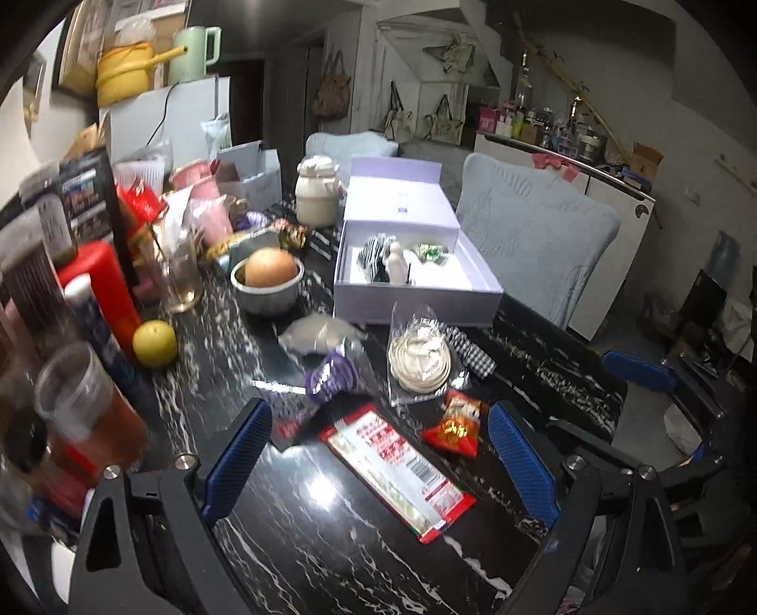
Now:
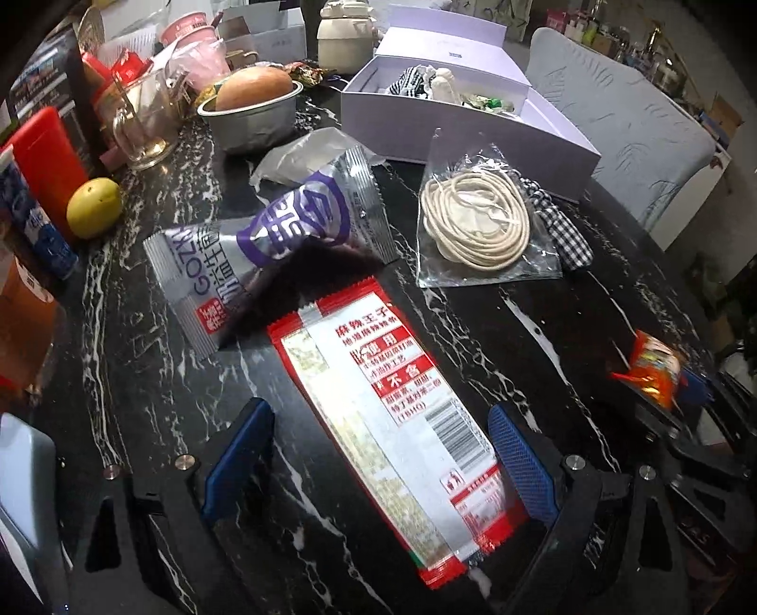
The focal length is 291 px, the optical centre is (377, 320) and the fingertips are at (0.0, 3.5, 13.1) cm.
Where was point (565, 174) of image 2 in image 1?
[479, 312]
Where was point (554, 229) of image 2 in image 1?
[468, 357]
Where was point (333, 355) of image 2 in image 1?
[357, 443]
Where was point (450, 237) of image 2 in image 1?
[405, 377]
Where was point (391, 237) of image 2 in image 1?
[375, 380]
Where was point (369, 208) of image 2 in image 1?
[362, 365]
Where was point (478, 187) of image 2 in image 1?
[420, 341]
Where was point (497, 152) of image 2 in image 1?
[432, 312]
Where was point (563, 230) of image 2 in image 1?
[474, 356]
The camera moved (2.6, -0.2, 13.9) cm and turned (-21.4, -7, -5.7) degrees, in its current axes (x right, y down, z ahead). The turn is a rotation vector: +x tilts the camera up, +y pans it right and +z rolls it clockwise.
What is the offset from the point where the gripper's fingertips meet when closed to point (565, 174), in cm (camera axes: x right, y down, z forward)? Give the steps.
In image 1: (479, 312)
Lens distortion: too large to triangulate
Depth ≈ 18.8 cm
Right of the camera ≈ 16.1 cm
Down from the camera ≈ -12.5 cm
Offset = (right, down, depth) - fingertips = (16.1, -12.5, 18.8) - (0.0, 3.5, 13.1) = (16.1, -16.0, 5.7) cm
Between the fingers? no
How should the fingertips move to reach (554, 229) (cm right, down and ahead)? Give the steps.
In image 1: (468, 357)
Lens distortion: too large to triangulate
Depth ≈ 15.6 cm
Right of the camera ≈ 11.4 cm
Down from the camera ≈ -5.9 cm
Offset = (right, down, depth) - fingertips = (11.4, -5.9, 15.6) - (0.0, 3.5, 13.1) = (11.4, -9.4, 2.5) cm
Between the fingers? no
